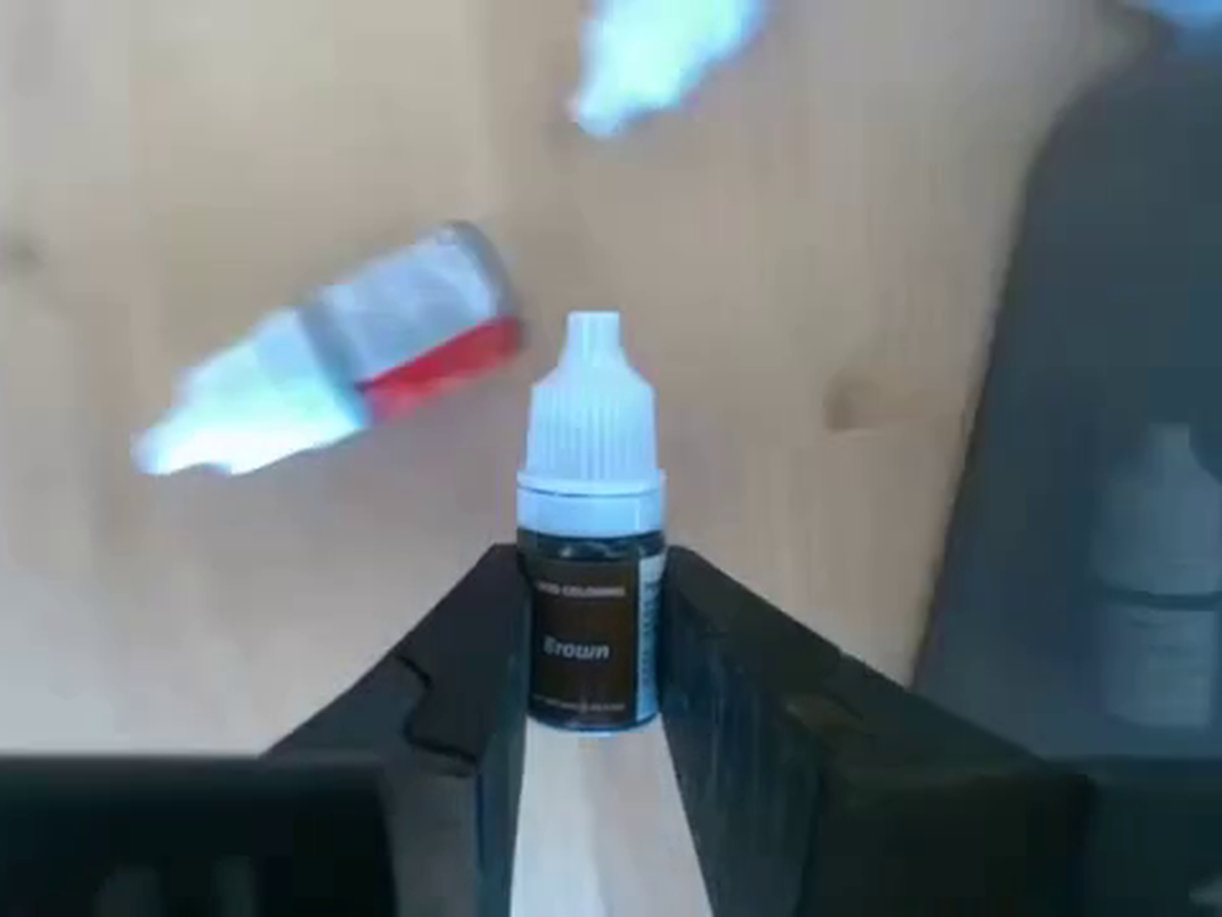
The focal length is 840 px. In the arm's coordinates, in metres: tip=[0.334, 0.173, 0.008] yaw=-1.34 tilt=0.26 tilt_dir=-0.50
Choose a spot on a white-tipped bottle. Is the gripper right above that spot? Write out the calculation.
White-tipped bottle: pixel (589, 480)
Spot straight below the gripper: (575, 597)
Gap right in the picture ≈ -0.002 m
Gap up in the picture ≈ 0.018 m
Picture right, in the arm's axes = (cos(yaw), sin(yaw)) = (cos(-1.34), sin(-1.34)) = (0.229, -0.973)
Picture up, in the arm's axes = (-sin(yaw), cos(yaw)) = (0.973, 0.229)
Move = gap right × picture right + gap up × picture up = -0.002 × (0.229, -0.973) + 0.018 × (0.973, 0.229) = (0.017, 0.006) m
New position = tip + move = (0.334, 0.173) + (0.017, 0.006) = (0.351, 0.179) m
Distance to move = √(0.017² + 0.006²) = 0.018 m
Lined up (within 0.02 m)? 0.018 < 0.02, so yes
